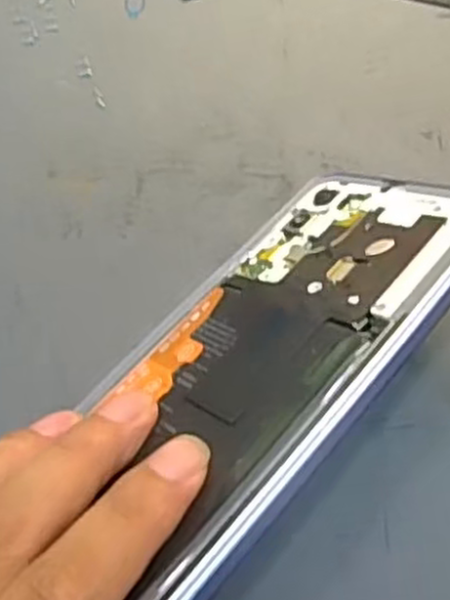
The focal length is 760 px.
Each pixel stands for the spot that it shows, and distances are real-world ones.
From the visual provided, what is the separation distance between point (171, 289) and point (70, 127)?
70 mm

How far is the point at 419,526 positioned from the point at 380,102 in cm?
14.2

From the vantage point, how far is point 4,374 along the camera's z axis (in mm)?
222

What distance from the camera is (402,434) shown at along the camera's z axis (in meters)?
0.222

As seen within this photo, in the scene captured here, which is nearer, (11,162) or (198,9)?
(11,162)

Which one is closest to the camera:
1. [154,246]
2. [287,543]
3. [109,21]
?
[287,543]

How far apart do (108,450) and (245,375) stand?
1.45 inches

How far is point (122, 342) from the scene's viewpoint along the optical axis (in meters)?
0.226

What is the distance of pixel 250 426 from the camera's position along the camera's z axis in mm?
177

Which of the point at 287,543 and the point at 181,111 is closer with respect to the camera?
the point at 287,543

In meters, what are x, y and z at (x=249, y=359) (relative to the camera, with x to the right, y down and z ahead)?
(0.006, 0.015, 0.195)

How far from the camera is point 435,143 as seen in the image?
26.1 cm

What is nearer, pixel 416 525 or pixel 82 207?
pixel 416 525

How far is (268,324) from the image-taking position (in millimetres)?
202

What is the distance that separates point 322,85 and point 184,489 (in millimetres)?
161

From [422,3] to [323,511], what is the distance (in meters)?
0.194

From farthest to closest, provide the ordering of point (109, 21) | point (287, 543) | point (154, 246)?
point (109, 21), point (154, 246), point (287, 543)

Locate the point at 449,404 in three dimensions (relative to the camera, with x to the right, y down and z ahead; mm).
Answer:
(66, 30, 226)

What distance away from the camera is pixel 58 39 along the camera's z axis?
267 millimetres

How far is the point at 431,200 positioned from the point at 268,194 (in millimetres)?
61

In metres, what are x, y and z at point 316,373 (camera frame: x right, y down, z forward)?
(0.021, 0.017, 0.180)

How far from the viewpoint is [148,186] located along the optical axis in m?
0.248

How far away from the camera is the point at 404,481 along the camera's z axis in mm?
218
